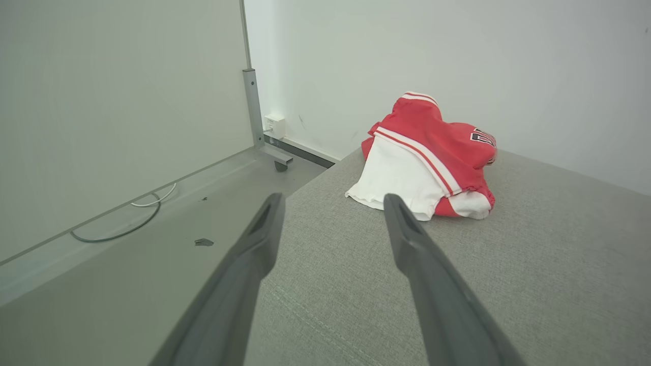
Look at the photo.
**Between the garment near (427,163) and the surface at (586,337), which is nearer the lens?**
The surface at (586,337).

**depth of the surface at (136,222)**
76.9 cm.

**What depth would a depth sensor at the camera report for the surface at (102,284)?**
58.5 cm.

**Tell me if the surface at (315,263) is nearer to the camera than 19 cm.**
No.

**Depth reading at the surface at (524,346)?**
19.7 cm.

